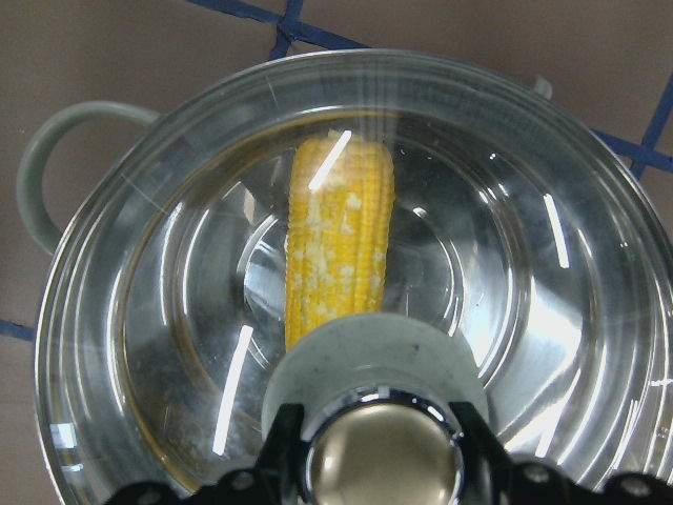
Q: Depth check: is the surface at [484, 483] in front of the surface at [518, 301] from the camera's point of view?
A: Yes.
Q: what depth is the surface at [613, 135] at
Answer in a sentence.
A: The camera's distance to the surface at [613, 135] comes out to 311 mm.
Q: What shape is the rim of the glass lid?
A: Round
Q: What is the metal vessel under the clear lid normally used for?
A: Cooking food
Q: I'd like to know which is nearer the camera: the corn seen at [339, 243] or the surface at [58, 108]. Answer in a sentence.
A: The corn seen at [339, 243] and the surface at [58, 108] differ in depth, and the closer of them is the corn seen at [339, 243].
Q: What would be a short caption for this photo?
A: Corn cob in a lidded metal pot
